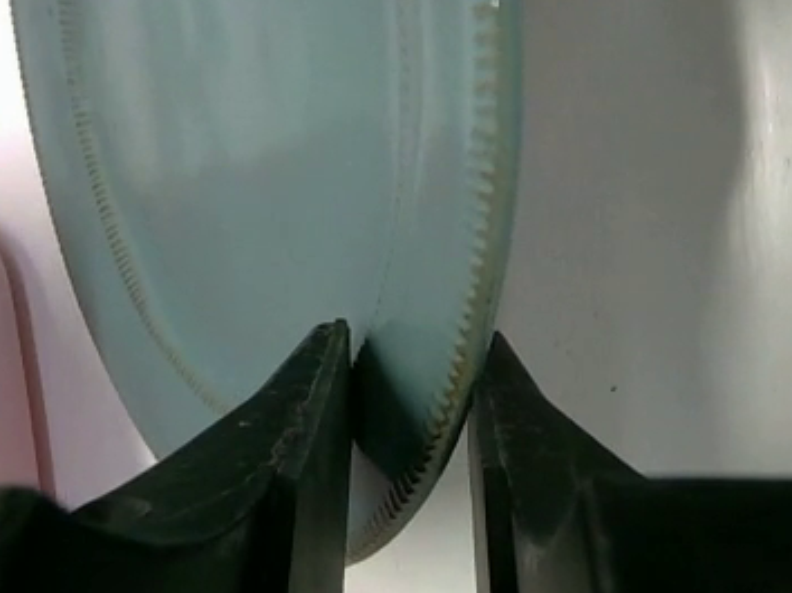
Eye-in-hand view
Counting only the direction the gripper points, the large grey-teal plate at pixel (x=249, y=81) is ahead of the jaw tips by 5.9 centimetres.
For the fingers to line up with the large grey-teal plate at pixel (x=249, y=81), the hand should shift 3.5 centimetres left.
